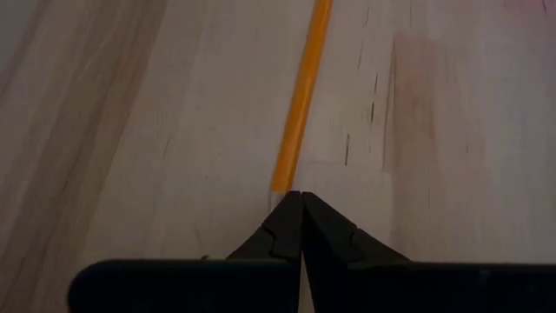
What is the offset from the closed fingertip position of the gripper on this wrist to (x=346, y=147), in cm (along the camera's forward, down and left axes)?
(0.5, -2.4, -1.7)

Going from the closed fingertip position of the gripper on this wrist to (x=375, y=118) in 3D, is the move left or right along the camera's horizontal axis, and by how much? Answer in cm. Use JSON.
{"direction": "right", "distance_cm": 3.0}

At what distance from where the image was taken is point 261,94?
115 mm

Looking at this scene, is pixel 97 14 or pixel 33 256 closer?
pixel 33 256

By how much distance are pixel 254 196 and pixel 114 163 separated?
0.172 ft

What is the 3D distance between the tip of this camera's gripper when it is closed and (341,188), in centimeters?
1.6

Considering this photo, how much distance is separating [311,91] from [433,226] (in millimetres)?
73

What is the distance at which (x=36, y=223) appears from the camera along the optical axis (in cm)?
9.6

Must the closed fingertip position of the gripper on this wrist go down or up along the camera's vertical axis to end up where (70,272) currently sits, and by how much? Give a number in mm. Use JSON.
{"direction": "down", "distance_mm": 19}

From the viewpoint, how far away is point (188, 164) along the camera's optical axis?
0.11 meters

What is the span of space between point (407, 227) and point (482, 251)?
0.106ft

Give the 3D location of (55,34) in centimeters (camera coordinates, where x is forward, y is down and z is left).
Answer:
(11.1, -5.0, 9.0)

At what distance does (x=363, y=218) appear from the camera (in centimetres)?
10.8

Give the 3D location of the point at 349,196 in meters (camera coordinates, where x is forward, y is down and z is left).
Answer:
(0.110, 0.014, -0.027)

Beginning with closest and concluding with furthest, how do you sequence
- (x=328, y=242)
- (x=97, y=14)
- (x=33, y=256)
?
1. (x=328, y=242)
2. (x=33, y=256)
3. (x=97, y=14)

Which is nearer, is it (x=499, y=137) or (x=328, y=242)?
(x=328, y=242)

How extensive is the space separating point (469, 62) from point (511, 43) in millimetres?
27

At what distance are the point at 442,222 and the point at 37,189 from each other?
152 mm

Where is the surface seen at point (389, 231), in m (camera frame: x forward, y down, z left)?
(0.108, 0.028, -0.042)

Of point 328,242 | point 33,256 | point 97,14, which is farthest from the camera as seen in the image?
point 97,14

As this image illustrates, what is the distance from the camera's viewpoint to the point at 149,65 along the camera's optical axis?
0.371 ft

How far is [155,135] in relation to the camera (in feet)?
0.35

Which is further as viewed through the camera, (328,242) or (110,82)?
(110,82)

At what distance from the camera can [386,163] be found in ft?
0.38

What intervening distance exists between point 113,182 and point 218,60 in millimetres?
62

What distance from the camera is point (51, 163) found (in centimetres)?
10.0

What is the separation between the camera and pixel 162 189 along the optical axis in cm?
10.2
